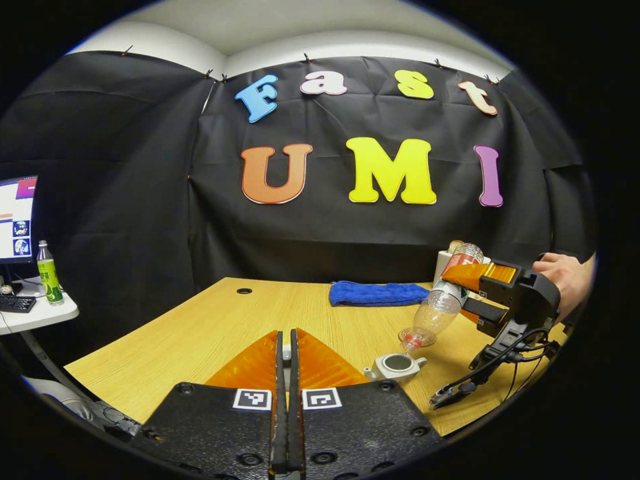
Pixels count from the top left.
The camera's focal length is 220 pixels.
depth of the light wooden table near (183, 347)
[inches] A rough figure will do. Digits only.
11

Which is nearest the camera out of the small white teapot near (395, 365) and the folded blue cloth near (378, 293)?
small white teapot

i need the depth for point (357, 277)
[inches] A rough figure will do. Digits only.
31

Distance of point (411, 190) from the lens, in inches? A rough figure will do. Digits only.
29

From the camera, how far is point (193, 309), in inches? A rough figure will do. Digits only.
17

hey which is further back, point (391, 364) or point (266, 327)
point (266, 327)

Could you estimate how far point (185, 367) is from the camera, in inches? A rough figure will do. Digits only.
9

